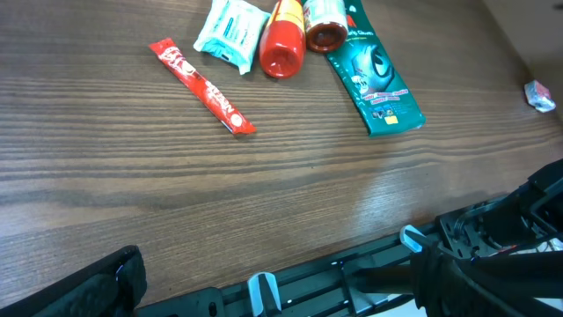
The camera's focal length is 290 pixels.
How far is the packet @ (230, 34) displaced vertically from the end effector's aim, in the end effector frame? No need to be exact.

You need 0.06m up.

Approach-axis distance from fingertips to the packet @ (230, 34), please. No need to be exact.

I'd say 0.31m.

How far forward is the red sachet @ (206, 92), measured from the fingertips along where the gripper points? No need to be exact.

Estimated 0.26m.

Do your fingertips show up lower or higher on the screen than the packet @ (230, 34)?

In the image, the fingertips appear lower than the packet @ (230, 34).

